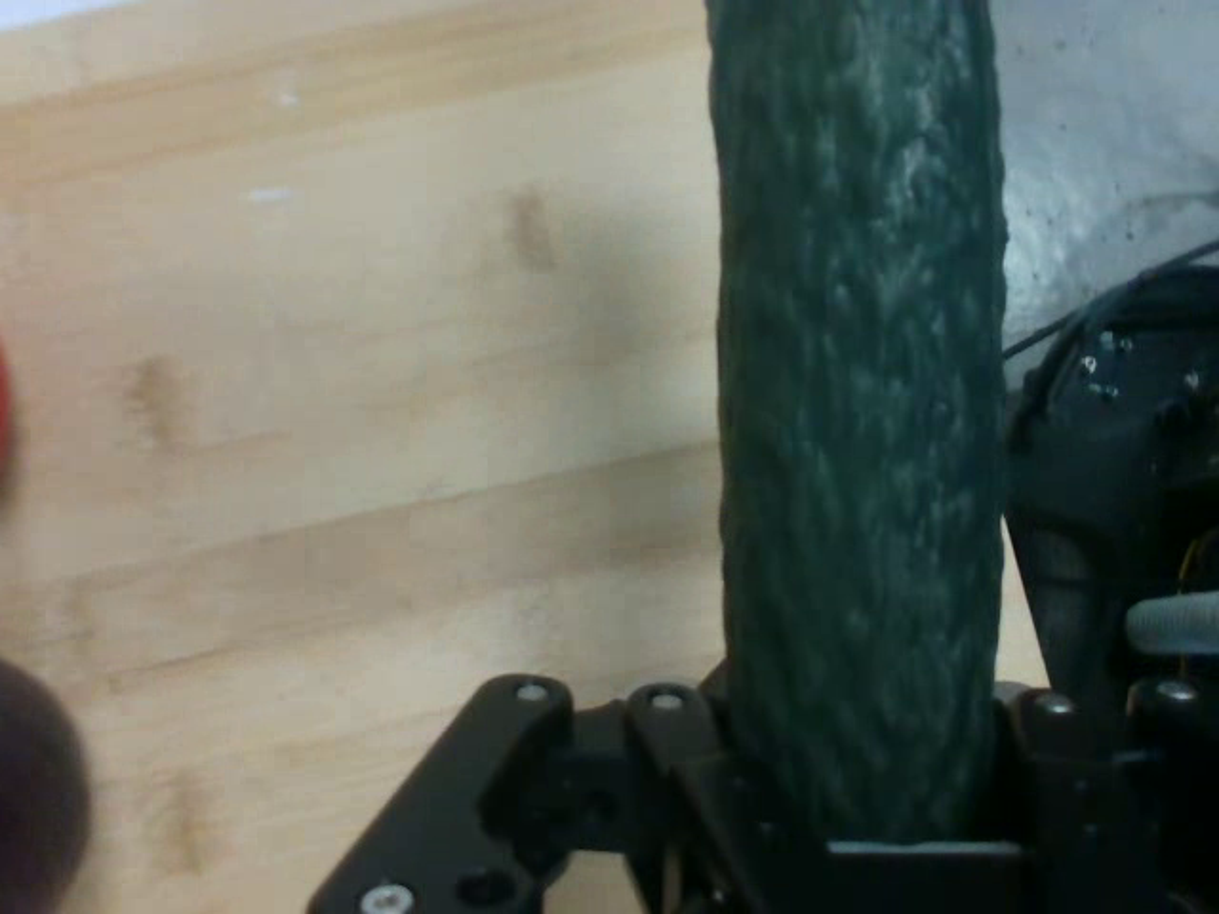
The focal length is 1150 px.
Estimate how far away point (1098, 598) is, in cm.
69.0
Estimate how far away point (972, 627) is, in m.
0.124
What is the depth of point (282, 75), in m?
0.285
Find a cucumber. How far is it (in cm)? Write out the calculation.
Position in the image: (852, 105)
Opposite edges: (720, 422), (1000, 416)
Span in pixels = √((1000 - 720)² + (422 - 416)²) = 280 px
Physical span ≈ 3.0 cm
Distance from the camera = focal length · physical span / span in pixels = 1150 · 3.0 / 280 = 12.3 cm
